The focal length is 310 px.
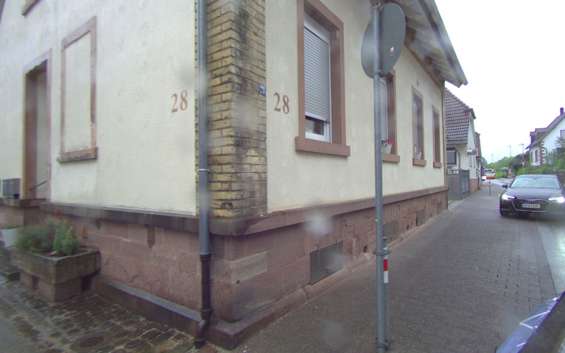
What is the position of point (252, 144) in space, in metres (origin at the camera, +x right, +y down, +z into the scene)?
(-0.29, -0.30, 3.03)

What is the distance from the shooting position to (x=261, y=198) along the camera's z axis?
3138 millimetres

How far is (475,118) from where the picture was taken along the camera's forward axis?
88.3 ft

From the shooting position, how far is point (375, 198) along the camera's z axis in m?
5.54

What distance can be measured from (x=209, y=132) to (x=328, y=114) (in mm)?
2326

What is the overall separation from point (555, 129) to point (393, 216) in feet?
209

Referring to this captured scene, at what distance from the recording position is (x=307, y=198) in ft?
12.8

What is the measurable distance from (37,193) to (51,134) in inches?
73.0

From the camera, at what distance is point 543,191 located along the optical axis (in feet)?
32.7

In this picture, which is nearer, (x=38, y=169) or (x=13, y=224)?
(x=13, y=224)

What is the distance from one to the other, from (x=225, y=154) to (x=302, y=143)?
45.6 inches

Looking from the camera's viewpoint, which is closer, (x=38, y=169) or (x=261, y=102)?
(x=261, y=102)

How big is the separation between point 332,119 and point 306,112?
42.3 inches

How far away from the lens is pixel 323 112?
182 inches

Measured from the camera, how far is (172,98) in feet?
11.3

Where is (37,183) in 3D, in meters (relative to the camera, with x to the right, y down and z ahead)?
(-5.27, 0.14, 6.66)

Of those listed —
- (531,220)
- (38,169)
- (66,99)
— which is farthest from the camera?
(531,220)

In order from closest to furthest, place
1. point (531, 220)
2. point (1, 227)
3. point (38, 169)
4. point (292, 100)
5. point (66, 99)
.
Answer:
1. point (292, 100)
2. point (66, 99)
3. point (1, 227)
4. point (38, 169)
5. point (531, 220)

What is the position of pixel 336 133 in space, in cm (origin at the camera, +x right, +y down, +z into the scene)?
(83, -64, 478)

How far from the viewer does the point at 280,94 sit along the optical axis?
137 inches

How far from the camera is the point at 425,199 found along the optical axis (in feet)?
29.5

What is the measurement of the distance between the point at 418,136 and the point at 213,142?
8.03 meters

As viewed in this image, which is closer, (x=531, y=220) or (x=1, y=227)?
(x=1, y=227)
